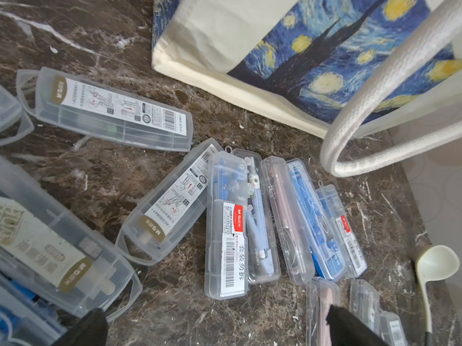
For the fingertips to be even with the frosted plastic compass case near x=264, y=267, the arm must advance 11 centimeters.
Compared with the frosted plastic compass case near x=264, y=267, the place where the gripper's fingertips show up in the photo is lower.
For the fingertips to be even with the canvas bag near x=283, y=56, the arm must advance 17 centimeters.
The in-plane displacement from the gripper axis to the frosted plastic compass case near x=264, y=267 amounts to 5 centimeters to the right and 7 centimeters down.
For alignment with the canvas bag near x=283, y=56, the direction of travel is right.
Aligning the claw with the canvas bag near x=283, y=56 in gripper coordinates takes 6 centimeters to the right and 10 centimeters up.
